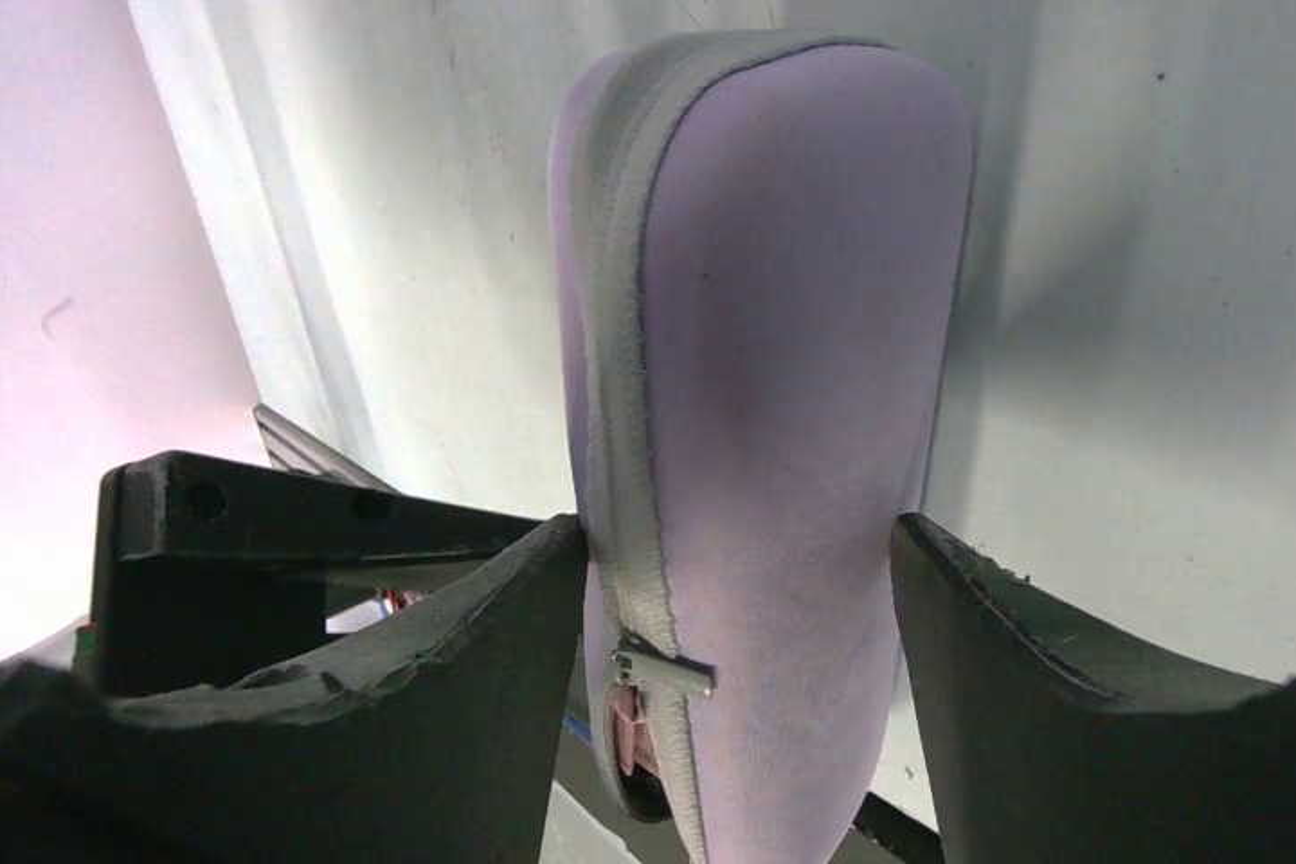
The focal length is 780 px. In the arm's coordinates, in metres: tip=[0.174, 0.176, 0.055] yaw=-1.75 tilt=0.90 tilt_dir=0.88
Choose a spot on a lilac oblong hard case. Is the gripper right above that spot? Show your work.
Lilac oblong hard case: pixel (762, 179)
Where the gripper would land: (736, 524)
Offset right in the picture ≈ 0.020 m
Offset up in the picture ≈ 0.069 m
Picture right, in the arm's axes = (cos(yaw), sin(yaw)) = (cos(-1.75), sin(-1.75)) = (-0.178, -0.984)
Picture up, in the arm's axes = (-sin(yaw), cos(yaw)) = (0.984, -0.178)
Move = offset right * picture right + offset up * picture up = 0.020 * (-0.178, -0.984) + 0.069 * (0.984, -0.178) = (0.064, -0.032) m
Target = tip + move = (0.174, 0.176) + (0.064, -0.032) = (0.238, 0.144) m
Distance to move = sqrt(0.064^2 + (-0.032)^2) = 0.072 m
Lined up (within 0.02 m)? 0.072 >= 0.02, so no
